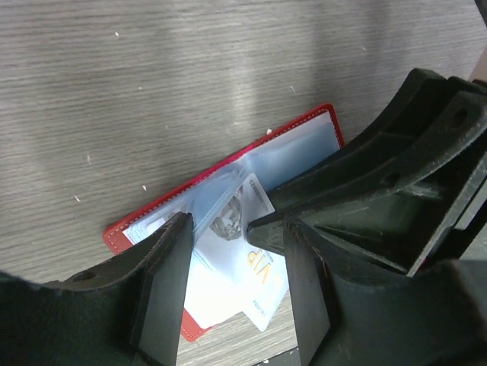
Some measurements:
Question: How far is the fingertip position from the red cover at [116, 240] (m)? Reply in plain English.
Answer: 0.075m away.

